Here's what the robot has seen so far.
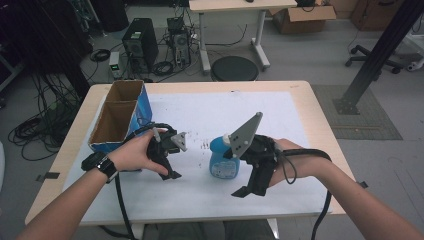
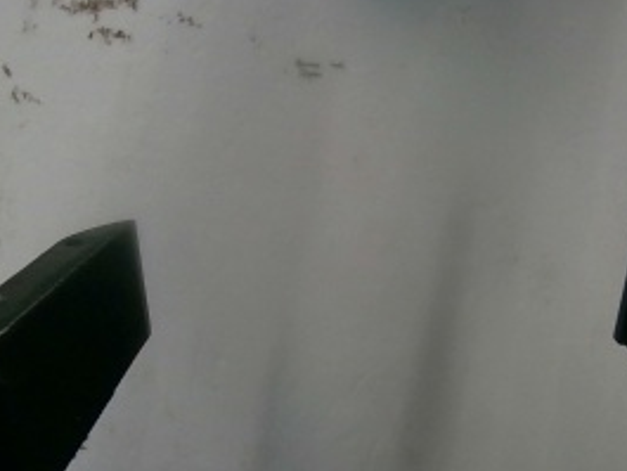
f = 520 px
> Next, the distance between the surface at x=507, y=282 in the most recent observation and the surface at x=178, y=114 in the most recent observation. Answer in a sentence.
The Euclidean distance from the surface at x=507, y=282 in the most recent observation to the surface at x=178, y=114 in the most recent observation measures 121 mm.
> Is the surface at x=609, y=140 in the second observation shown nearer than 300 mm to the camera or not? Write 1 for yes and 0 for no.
1
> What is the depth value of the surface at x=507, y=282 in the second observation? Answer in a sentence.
The distance from the camera to the surface at x=507, y=282 in the second observation is 163 mm.
